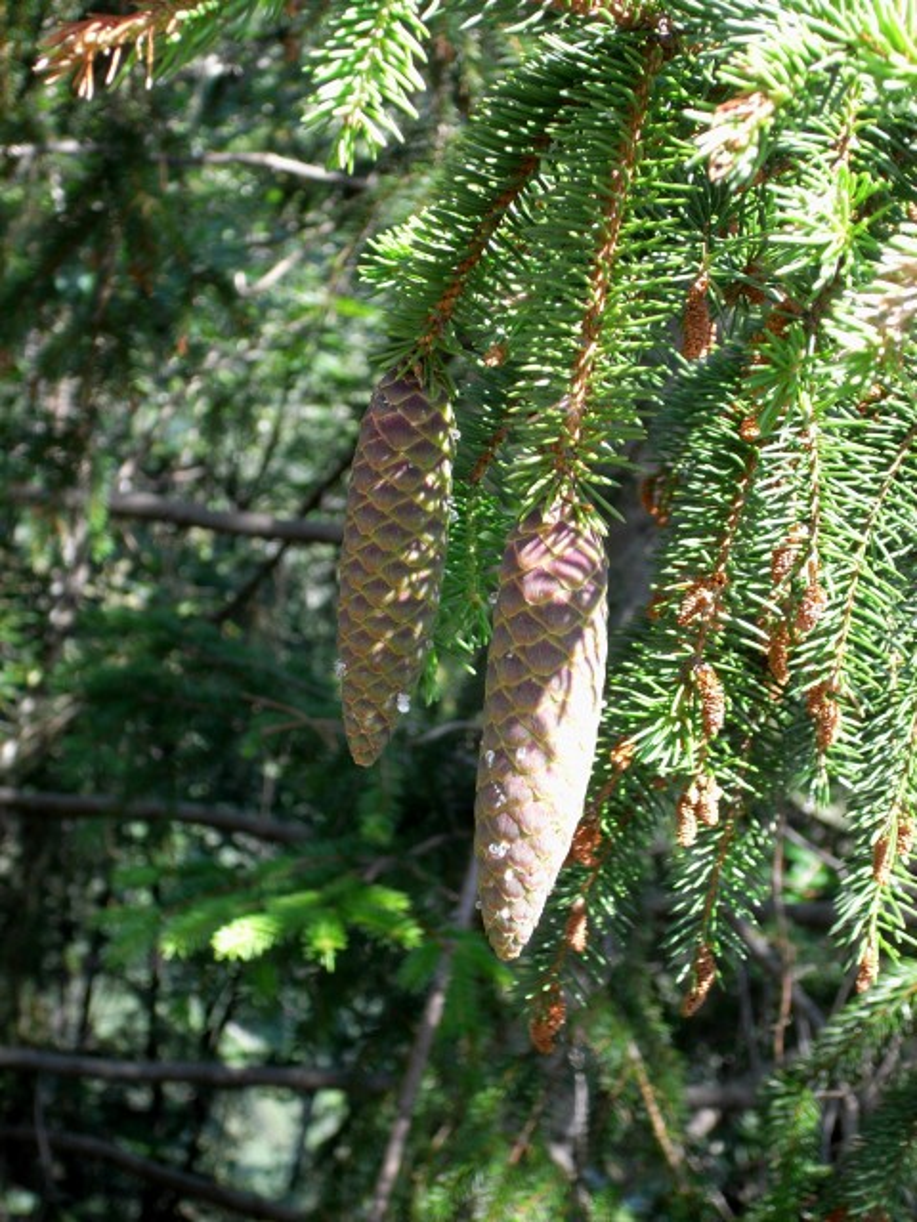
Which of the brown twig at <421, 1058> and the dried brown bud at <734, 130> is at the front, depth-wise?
dried brown bud
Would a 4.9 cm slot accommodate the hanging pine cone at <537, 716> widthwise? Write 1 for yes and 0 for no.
1
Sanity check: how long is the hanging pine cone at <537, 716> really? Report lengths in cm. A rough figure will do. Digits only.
13
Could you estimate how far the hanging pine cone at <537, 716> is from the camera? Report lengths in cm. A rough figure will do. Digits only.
57
